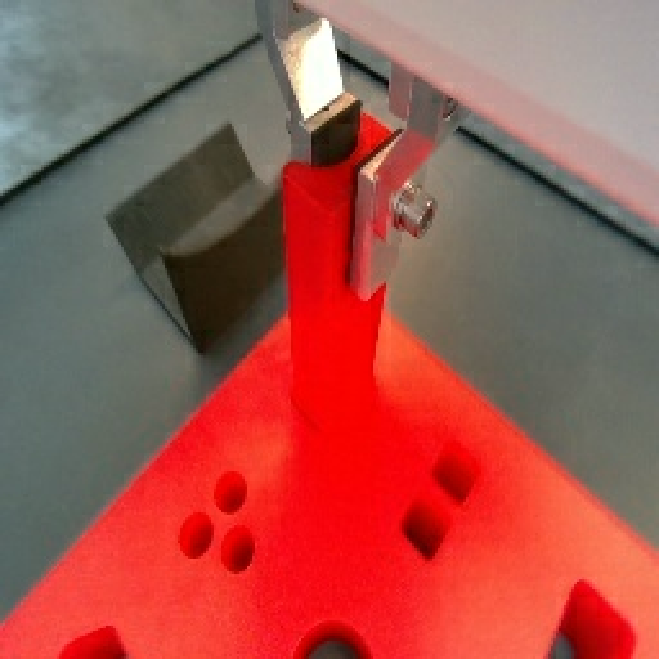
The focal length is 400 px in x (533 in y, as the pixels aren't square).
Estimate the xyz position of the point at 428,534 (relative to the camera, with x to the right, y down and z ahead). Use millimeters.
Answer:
(53, 75, 199)

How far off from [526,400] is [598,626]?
107 millimetres

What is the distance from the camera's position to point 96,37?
391 mm

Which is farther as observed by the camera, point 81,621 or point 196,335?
point 196,335

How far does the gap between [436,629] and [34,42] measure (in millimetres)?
471

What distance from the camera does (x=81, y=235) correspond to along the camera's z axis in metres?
0.339

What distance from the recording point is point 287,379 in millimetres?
214

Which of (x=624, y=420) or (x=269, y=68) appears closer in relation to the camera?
(x=624, y=420)

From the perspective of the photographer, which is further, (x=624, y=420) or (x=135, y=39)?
(x=135, y=39)

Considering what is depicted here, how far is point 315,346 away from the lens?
0.541 ft

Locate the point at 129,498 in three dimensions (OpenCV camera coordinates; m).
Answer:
(-0.090, 0.058, 0.188)

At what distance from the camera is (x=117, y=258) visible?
0.326m

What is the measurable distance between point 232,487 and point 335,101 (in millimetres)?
141

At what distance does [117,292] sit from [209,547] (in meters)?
0.196

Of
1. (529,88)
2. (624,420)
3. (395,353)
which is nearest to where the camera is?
(529,88)

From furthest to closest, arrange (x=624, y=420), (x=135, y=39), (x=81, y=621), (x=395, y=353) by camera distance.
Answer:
(x=135, y=39)
(x=624, y=420)
(x=395, y=353)
(x=81, y=621)

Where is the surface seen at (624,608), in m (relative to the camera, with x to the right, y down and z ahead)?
(0.122, 0.084, 0.162)

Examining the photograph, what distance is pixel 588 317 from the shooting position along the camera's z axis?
0.287 meters

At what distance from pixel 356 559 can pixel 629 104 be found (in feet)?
0.511

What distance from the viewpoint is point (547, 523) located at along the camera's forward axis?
17.8 cm

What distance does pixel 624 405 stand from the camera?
10.09 inches

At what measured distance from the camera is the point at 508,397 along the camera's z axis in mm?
261

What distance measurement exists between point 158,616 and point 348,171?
0.152 meters
